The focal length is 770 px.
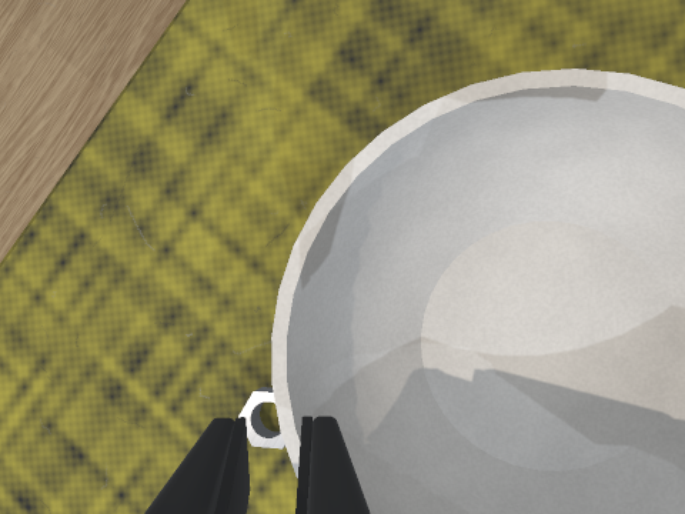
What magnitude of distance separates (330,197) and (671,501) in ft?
0.296

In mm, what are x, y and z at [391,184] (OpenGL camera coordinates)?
(10, 14, -152)

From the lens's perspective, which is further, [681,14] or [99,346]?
[99,346]

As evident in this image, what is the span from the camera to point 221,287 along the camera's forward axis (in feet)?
0.615

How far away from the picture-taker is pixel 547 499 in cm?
16.3

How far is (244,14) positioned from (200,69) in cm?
1.7

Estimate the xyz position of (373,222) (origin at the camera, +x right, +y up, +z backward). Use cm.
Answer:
(0.6, 0.7, -15.7)

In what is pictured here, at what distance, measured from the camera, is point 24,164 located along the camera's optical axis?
0.912 metres

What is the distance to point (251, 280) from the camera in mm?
186

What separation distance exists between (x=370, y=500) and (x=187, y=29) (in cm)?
12.0

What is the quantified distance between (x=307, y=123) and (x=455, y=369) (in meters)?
0.067

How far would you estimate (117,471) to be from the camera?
0.193 metres

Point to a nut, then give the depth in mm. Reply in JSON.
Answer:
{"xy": [256, 424], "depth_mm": 181}

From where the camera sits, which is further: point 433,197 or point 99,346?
point 99,346

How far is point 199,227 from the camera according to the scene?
18.9 cm

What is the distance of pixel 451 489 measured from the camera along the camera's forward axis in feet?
0.536

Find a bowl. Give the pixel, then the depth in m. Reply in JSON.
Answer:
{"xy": [548, 304], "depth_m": 0.167}

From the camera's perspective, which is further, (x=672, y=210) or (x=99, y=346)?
(x=99, y=346)

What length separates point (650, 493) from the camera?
156 mm
